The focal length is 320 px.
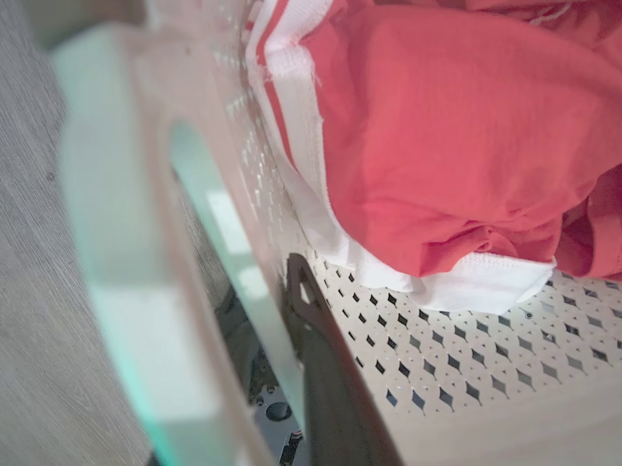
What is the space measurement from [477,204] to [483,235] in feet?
0.076

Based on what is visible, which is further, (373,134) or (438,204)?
(438,204)

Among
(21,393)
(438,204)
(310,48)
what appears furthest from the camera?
(21,393)

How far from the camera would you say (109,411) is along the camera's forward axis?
488 mm

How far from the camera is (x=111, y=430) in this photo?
1.653ft

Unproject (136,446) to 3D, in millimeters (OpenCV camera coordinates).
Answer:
(-300, 370, 520)

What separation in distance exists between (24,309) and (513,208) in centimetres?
57.1

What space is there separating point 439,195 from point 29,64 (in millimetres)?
446

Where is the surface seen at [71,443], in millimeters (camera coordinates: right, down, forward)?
(-410, 363, 502)

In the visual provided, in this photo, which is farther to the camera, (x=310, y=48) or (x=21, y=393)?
(x=21, y=393)

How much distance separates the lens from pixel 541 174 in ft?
0.388

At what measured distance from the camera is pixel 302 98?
0.333ft

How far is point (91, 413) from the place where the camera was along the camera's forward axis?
0.484 m

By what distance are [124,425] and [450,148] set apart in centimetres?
63.5

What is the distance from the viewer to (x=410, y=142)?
112 millimetres

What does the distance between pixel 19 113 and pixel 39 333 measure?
0.308m

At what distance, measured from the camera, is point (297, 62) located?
0.318 ft

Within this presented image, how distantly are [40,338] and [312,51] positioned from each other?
557mm

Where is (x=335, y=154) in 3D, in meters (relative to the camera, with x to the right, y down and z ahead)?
(0.008, -0.027, 0.110)

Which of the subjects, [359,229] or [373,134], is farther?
[359,229]

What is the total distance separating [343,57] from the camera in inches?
4.03

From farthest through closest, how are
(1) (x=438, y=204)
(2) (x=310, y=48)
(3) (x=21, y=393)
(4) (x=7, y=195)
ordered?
1. (3) (x=21, y=393)
2. (4) (x=7, y=195)
3. (1) (x=438, y=204)
4. (2) (x=310, y=48)

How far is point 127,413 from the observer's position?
1.619ft
